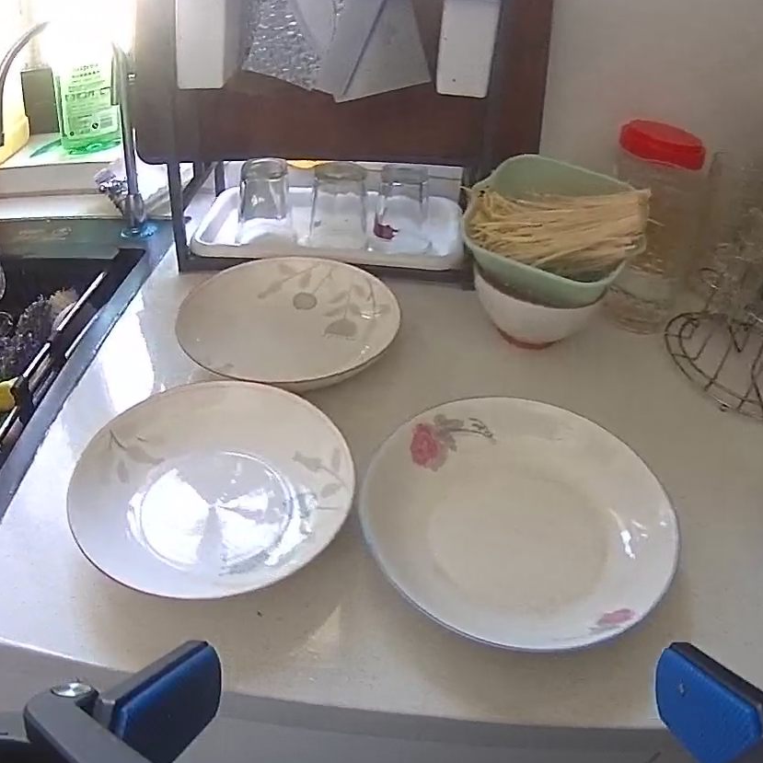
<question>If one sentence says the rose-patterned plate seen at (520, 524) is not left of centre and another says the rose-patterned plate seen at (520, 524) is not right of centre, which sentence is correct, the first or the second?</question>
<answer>The first</answer>
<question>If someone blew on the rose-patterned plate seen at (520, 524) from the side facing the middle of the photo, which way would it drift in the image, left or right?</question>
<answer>Right</answer>
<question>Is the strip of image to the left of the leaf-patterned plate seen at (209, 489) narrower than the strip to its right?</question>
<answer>Yes</answer>
